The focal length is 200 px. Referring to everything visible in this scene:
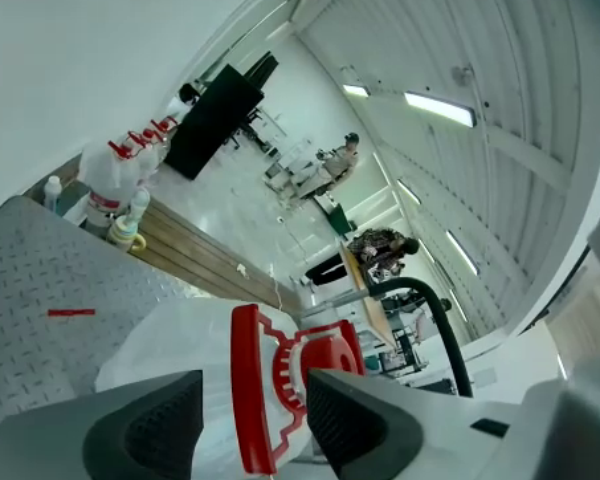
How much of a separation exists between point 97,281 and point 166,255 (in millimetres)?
668

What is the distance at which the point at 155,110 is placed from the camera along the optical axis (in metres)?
1.078

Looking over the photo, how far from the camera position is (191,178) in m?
1.834

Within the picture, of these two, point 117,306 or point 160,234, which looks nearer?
point 117,306

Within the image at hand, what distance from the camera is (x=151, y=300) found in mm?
478

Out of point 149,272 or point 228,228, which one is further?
point 228,228

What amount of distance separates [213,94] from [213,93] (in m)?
0.011

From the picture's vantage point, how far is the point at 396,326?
3.006m

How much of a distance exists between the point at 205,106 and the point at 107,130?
3.359ft

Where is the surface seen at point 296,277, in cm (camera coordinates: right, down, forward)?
(-4.3, 47.8, 253.3)

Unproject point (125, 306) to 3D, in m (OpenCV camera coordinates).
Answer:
(-0.475, 0.171, 0.395)

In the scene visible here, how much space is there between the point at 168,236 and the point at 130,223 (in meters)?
0.450

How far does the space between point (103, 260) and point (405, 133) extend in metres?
5.091

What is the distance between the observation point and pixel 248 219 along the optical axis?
94.25 inches

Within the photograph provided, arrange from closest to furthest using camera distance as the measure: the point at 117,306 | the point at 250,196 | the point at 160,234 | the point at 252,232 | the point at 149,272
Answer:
the point at 117,306 < the point at 149,272 < the point at 160,234 < the point at 252,232 < the point at 250,196

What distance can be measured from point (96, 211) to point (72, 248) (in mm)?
587

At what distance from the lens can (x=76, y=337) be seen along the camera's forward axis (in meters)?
0.244

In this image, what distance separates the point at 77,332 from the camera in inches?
9.99

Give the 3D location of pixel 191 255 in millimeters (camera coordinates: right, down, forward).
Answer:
(-699, 83, 1171)

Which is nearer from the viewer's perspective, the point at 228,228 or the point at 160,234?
the point at 160,234

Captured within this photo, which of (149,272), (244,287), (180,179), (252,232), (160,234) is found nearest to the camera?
(149,272)

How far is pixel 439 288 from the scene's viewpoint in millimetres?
6826

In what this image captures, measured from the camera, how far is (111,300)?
37.3 cm
